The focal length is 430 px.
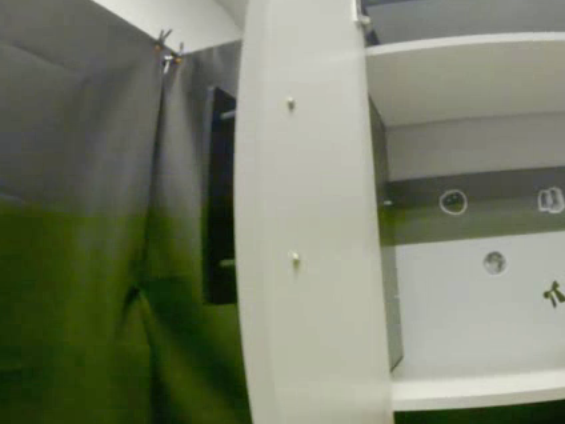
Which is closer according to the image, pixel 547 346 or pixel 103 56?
pixel 547 346

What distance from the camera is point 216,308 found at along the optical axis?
3.502 feet

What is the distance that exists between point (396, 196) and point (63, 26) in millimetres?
1052

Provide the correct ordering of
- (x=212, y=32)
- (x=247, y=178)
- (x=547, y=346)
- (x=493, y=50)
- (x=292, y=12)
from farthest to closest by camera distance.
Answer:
(x=212, y=32), (x=547, y=346), (x=493, y=50), (x=292, y=12), (x=247, y=178)

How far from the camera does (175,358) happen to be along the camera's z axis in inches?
41.86

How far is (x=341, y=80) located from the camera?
390 millimetres

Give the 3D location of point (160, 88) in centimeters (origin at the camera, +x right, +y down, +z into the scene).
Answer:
(-44.0, -48.5, 139.8)

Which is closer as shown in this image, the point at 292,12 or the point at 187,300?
the point at 292,12

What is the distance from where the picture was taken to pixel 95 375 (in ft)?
2.954

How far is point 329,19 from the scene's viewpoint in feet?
1.213

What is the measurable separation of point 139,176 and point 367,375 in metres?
1.063

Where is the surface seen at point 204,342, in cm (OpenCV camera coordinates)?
(-21.5, 37.3, 105.4)

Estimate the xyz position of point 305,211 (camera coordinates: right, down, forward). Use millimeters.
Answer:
(14, -1, 260)

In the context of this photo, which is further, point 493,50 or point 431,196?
point 431,196

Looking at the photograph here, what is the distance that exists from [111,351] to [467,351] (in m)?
0.834

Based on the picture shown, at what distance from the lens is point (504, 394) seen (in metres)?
0.360

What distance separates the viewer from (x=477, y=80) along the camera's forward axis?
0.578m

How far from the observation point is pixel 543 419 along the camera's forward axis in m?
0.514

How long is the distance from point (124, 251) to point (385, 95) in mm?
819

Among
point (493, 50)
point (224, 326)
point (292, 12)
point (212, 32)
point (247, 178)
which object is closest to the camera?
point (247, 178)

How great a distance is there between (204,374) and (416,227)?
708mm

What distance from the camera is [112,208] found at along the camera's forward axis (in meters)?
1.110

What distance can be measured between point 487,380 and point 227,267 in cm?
38.4
